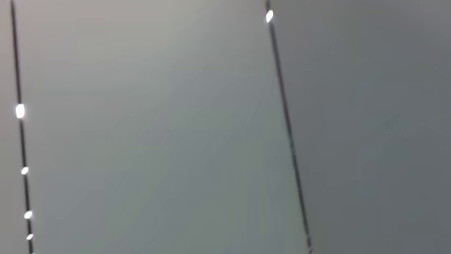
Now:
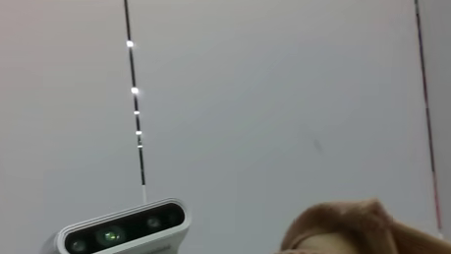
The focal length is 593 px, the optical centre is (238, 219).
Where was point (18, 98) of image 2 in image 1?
out of view
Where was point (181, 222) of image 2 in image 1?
out of view
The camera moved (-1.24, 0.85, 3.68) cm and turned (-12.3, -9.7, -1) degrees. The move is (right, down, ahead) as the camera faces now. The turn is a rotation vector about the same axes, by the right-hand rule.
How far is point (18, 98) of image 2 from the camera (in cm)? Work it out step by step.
Match in image 1: out of view, so can't triangulate
Depth ≈ 76.7 cm
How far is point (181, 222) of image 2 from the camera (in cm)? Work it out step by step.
Match in image 1: out of view, so can't triangulate
Depth ≈ 26.4 cm
